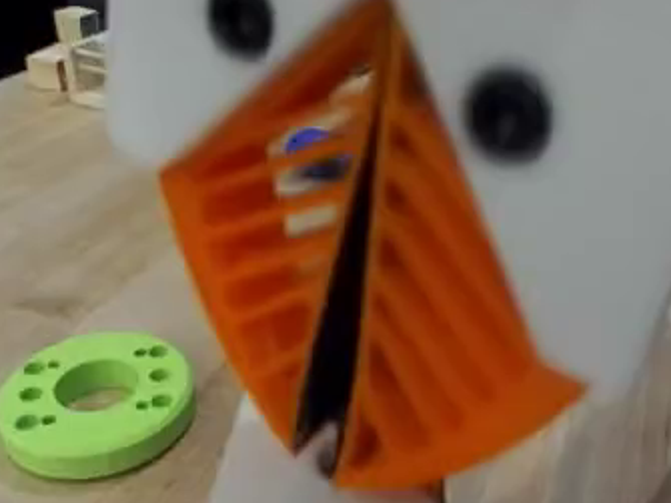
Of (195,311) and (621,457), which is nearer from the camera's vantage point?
(621,457)

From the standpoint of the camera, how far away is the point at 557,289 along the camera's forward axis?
98mm

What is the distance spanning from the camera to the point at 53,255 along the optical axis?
507mm

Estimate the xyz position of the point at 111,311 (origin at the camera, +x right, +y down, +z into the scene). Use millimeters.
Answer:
(-132, 36, 457)

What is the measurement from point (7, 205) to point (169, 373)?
25.3cm

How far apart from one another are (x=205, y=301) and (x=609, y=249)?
84mm

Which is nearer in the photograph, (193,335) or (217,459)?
(217,459)

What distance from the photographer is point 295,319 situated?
0.145m

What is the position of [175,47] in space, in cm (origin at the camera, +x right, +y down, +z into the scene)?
(-2.5, -3.3, 12.3)

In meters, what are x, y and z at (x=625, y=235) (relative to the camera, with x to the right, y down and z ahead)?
(0.037, -0.002, 0.090)

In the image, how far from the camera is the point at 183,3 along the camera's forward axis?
119 mm

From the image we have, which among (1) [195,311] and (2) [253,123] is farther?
(1) [195,311]

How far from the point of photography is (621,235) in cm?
9.0

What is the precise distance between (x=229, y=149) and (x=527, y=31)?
62mm

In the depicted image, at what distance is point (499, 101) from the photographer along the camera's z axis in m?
0.094

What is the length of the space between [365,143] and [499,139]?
2.9 cm

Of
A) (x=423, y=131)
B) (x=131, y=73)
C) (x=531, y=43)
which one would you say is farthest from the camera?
(x=131, y=73)

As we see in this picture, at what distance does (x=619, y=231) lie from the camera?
0.090 meters

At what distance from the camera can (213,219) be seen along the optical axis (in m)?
0.140

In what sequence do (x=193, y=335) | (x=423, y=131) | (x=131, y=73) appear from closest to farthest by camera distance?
(x=423, y=131), (x=131, y=73), (x=193, y=335)

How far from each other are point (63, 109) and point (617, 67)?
0.699m

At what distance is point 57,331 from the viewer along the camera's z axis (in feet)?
1.442
